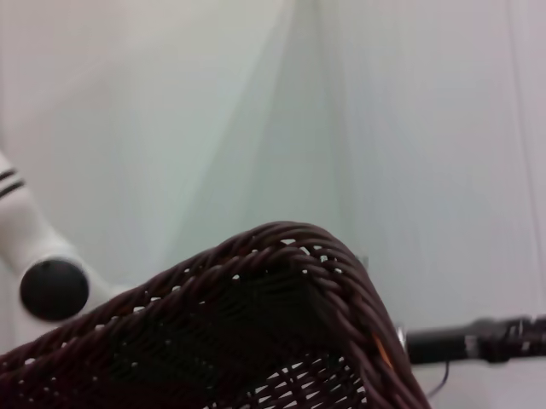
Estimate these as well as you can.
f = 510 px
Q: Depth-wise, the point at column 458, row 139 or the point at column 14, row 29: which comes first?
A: point at column 458, row 139
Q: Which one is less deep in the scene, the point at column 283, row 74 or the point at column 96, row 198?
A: point at column 96, row 198
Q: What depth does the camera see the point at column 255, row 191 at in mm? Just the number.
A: 1232
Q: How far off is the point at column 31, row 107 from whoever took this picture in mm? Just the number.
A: 1086
